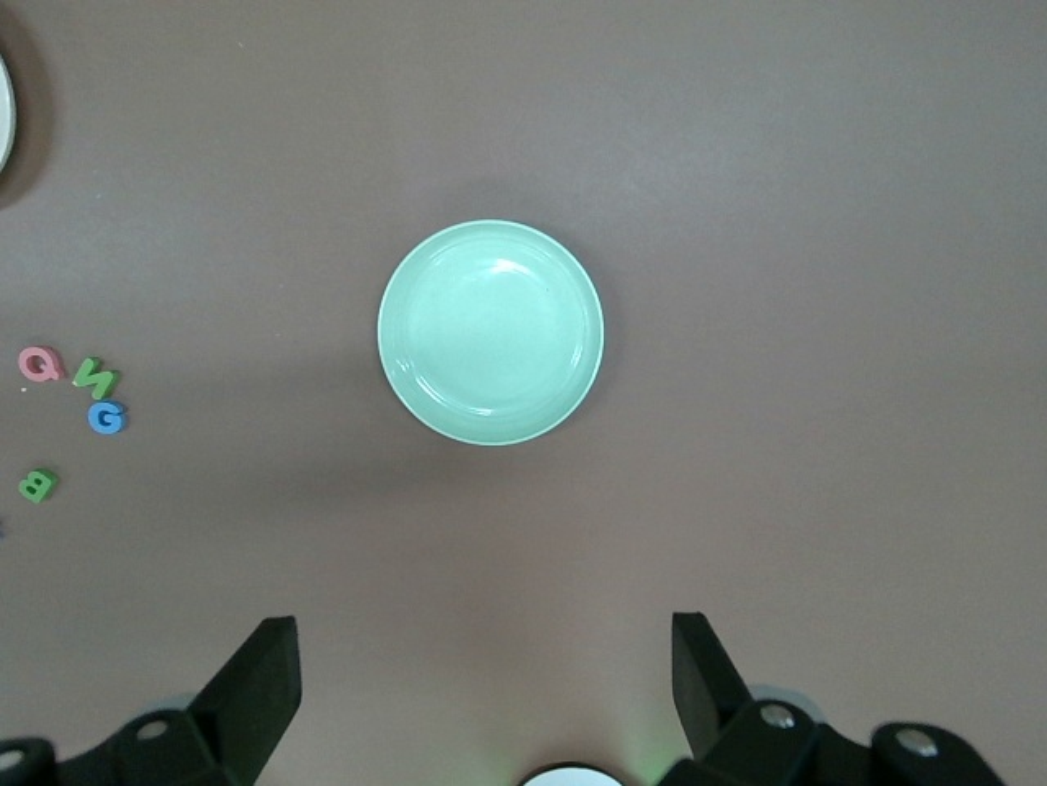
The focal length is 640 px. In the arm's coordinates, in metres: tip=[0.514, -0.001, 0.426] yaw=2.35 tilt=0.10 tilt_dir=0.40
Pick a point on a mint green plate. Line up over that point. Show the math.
Mint green plate: at (488, 315)
Spot straight below the gripper: (528, 362)
Gap right in the picture ≈ -0.036 m
Gap up in the picture ≈ 0.042 m
Picture right, in the arm's axes = (cos(yaw), sin(yaw)) = (cos(2.35), sin(2.35)) = (-0.703, 0.711)
Picture up, in the arm's axes = (-sin(yaw), cos(yaw)) = (-0.711, -0.703)
Move = gap right × picture right + gap up × picture up = -0.036 × (-0.703, 0.711) + 0.042 × (-0.711, -0.703) = (-0.005, -0.055) m
Target = tip + move = (0.514, -0.001) + (-0.005, -0.055) = (0.509, -0.056) m
Distance to move = √((-0.005)² + (-0.055)²) = 0.055 m
Lined up to begin with (within 0.02 m)? 0.055 ≥ 0.02, so no
